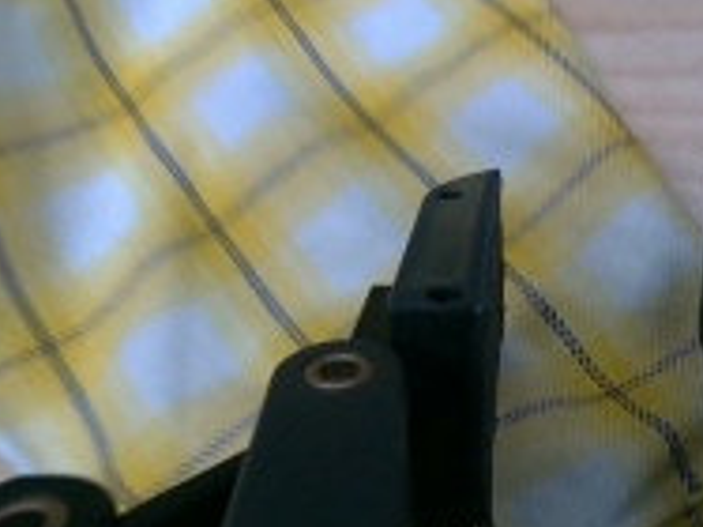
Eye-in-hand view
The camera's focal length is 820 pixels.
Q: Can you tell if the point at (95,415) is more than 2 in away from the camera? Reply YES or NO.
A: YES.
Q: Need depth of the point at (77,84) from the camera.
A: 5.8 in.
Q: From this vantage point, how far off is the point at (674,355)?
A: 3.7 in.
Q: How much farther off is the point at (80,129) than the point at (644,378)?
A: 2.0 in.
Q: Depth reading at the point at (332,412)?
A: 2.6 in.
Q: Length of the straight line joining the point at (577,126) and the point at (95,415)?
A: 3.3 in.
